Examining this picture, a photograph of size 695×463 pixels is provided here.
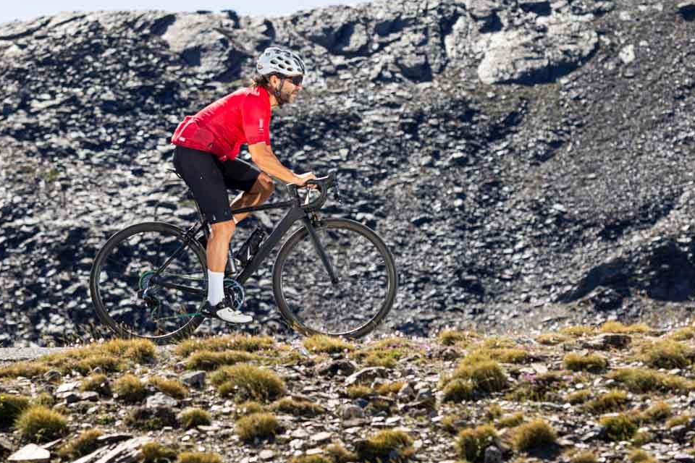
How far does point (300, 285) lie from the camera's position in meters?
27.5

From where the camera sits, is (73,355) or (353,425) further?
(73,355)

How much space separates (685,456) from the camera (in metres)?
16.1

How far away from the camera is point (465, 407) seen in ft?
62.2

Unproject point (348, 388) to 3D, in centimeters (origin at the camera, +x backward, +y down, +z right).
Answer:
(-2002, 180, 1)

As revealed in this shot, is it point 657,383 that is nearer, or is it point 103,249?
point 657,383

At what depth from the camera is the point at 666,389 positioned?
1934 cm

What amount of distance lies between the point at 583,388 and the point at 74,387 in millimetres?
5925

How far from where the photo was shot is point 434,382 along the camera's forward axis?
20.4 meters

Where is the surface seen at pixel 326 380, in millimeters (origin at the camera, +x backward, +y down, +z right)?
(-20846, 1787, -247)

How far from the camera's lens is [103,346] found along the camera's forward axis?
2297 centimetres

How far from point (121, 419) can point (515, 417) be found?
168 inches

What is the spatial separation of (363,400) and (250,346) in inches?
166

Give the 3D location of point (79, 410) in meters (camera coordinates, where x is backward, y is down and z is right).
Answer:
(-19.25, 1.98, -2.95)

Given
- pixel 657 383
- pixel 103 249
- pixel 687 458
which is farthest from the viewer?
pixel 103 249

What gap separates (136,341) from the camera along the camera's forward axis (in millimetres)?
22968

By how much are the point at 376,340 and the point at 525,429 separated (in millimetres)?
7897

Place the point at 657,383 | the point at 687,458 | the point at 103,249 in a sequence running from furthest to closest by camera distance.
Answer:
the point at 103,249 → the point at 657,383 → the point at 687,458

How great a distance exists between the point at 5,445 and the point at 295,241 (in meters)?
6.60

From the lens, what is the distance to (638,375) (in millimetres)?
19734

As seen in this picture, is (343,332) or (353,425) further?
(343,332)

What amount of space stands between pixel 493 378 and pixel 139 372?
440 cm

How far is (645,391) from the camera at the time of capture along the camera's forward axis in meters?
19.4
